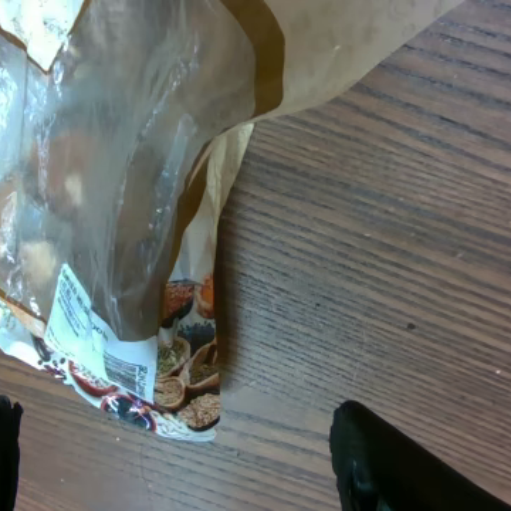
Input: Tell me: does a rightward step of the gripper take it toward the white label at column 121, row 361? Reply YES or NO.
Output: NO
Input: Hey, can you tell me whether the gripper is to the left of the snack bag at column 104, row 94? Reply YES or NO.
Output: NO
Input: On the screen, to get to the snack bag at column 104, row 94, which vertical direction does the white label need to take?
Output: up
Input: Would a 7 centimetres forward shift leave the gripper's fingertips beyond the white label? Reply YES or NO.
Output: YES
